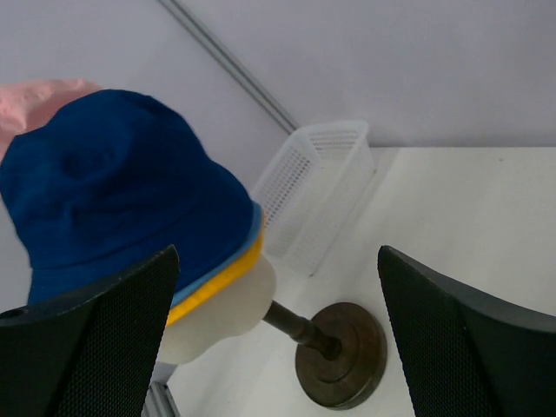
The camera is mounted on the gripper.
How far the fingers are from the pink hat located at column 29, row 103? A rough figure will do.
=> Distance from the claw tips to the pink hat located at column 29, row 103 is estimated at 0.41 metres.
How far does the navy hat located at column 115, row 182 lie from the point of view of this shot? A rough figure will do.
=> The distance between the lens and the navy hat located at column 115, row 182 is 0.25 metres.
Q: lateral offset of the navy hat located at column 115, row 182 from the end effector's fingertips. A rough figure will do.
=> Seen from the wrist camera, the navy hat located at column 115, row 182 is offset from the fingertips by 0.12 metres to the left.
